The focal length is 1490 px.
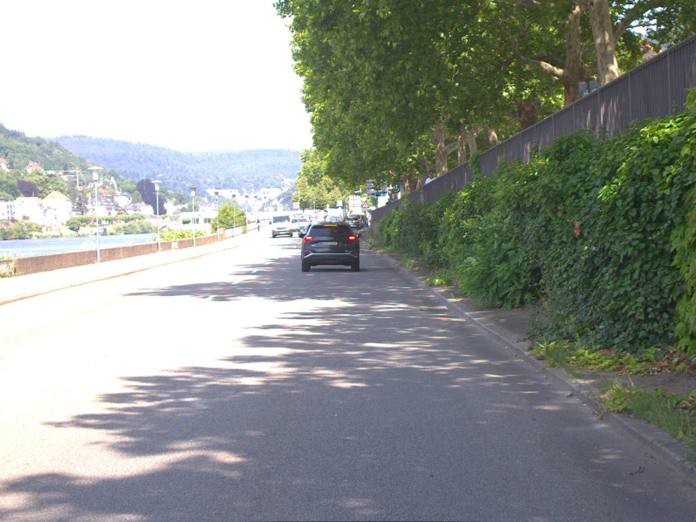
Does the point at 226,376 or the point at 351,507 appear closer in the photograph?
the point at 351,507

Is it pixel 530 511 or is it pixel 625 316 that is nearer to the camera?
pixel 530 511

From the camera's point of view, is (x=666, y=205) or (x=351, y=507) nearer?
(x=351, y=507)

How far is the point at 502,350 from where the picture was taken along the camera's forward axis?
15.3m

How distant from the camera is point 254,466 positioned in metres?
8.42

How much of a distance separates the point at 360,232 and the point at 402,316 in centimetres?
2414

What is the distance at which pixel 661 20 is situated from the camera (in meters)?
49.1

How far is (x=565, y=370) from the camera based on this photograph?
13.2m

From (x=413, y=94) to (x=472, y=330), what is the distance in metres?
32.4

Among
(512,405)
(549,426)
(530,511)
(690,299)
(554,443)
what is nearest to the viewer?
(530,511)

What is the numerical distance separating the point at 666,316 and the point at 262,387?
3960mm

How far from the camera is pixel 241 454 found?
8.92m

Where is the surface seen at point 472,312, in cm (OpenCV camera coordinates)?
(178, 73, 2128)

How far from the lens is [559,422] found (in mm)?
10179

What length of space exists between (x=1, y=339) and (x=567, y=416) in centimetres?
936

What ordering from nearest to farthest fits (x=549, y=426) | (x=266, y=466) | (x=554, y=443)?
(x=266, y=466)
(x=554, y=443)
(x=549, y=426)

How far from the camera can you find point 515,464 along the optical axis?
855cm

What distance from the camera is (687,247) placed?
518 inches

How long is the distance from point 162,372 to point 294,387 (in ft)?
5.62

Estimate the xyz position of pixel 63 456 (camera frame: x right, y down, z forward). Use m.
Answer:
(-1.68, 1.14, 8.80)

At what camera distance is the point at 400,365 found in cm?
1379

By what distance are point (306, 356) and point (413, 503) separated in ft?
24.0

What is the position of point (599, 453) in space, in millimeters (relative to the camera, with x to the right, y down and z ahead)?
(1502, 1145, 8895)
